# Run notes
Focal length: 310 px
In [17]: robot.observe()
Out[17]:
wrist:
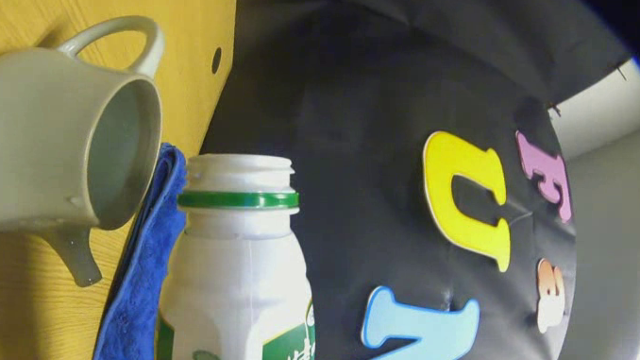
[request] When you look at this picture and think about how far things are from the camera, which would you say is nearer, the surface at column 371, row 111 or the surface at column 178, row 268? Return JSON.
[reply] {"value": "surface at column 178, row 268"}
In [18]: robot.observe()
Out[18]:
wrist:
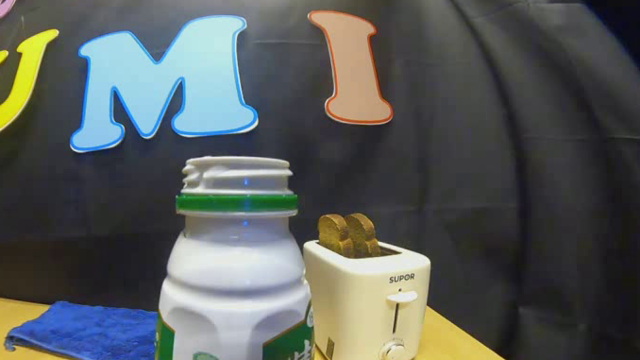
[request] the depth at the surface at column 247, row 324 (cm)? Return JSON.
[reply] {"value_cm": 6.9}
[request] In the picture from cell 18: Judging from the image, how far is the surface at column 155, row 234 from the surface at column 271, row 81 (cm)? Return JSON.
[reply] {"value_cm": 39.1}
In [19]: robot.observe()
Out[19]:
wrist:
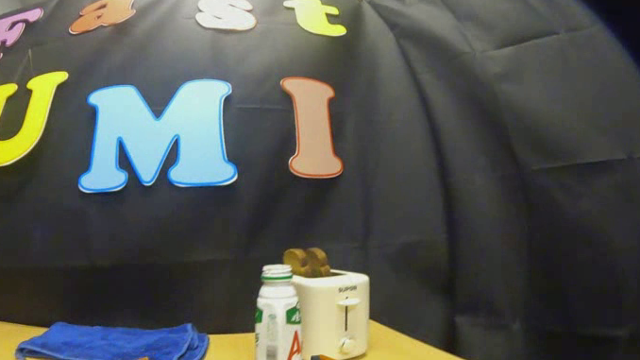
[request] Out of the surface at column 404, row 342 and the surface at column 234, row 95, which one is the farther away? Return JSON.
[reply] {"value": "surface at column 234, row 95"}
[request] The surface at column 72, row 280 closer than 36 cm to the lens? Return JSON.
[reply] {"value": false}
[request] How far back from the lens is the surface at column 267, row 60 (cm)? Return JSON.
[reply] {"value_cm": 79.7}
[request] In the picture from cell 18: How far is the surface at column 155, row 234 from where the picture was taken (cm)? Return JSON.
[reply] {"value_cm": 46.4}
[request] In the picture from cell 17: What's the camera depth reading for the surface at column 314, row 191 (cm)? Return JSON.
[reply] {"value_cm": 53.7}
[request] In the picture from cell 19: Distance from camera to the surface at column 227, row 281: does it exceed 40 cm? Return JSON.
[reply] {"value": true}
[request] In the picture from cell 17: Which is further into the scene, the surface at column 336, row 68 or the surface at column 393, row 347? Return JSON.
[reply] {"value": "surface at column 336, row 68"}
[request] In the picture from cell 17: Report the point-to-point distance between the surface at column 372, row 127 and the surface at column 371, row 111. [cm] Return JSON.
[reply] {"value_cm": 4.6}
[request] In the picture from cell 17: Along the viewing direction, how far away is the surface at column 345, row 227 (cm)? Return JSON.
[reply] {"value_cm": 52.0}
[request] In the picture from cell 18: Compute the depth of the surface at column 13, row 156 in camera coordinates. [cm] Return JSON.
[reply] {"value_cm": 39.0}
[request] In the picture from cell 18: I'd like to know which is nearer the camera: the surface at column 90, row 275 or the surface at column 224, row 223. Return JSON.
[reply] {"value": "surface at column 224, row 223"}
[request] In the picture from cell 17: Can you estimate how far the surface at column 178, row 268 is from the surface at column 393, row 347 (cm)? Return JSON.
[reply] {"value_cm": 49.4}
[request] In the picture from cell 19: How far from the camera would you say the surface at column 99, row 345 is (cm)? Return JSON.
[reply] {"value_cm": 31.9}
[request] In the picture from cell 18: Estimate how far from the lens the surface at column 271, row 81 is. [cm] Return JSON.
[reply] {"value_cm": 54.9}
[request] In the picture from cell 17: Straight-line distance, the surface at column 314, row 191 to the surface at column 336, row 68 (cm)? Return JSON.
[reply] {"value_cm": 33.4}
